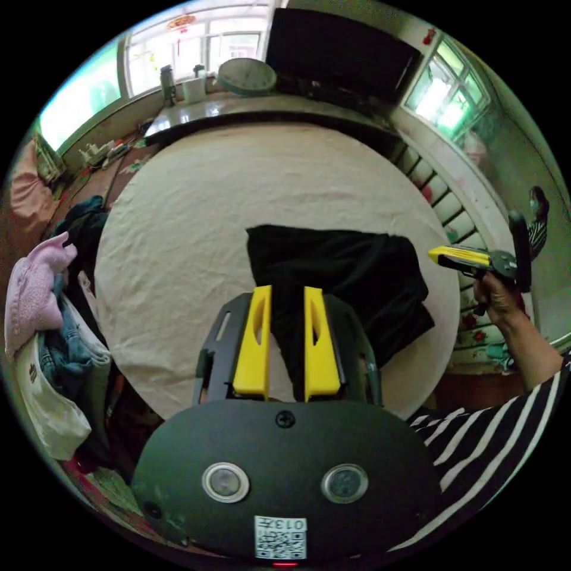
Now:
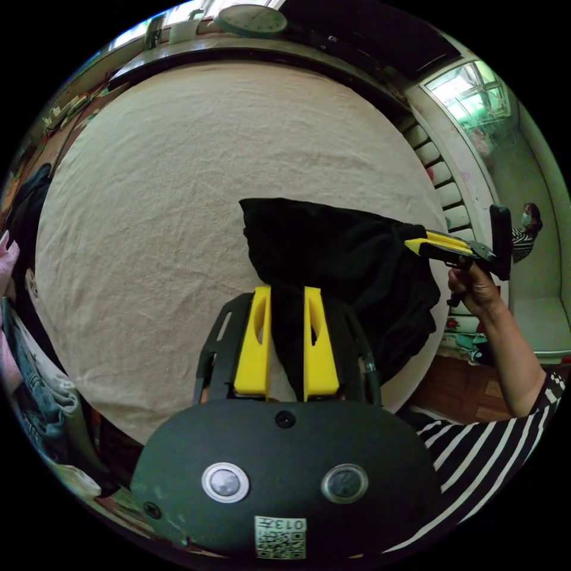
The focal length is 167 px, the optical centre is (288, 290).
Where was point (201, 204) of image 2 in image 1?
[226, 234]
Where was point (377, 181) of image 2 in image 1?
[359, 206]
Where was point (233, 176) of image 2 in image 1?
[245, 217]
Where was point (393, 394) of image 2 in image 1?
[401, 395]
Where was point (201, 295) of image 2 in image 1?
[223, 287]
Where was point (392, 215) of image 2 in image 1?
[373, 230]
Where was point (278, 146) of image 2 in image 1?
[275, 194]
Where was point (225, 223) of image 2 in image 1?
[240, 244]
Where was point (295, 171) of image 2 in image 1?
[287, 209]
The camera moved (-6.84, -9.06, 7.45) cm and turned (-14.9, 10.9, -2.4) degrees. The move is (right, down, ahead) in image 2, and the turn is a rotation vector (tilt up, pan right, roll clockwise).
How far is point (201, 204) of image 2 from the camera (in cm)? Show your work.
Match in image 1: (226, 234)
Lens distortion: too large to triangulate
Estimated depth ≈ 18.4 cm
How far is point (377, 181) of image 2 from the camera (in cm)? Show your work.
Match in image 1: (359, 206)
Lens distortion: too large to triangulate
Estimated depth ≈ 31.1 cm
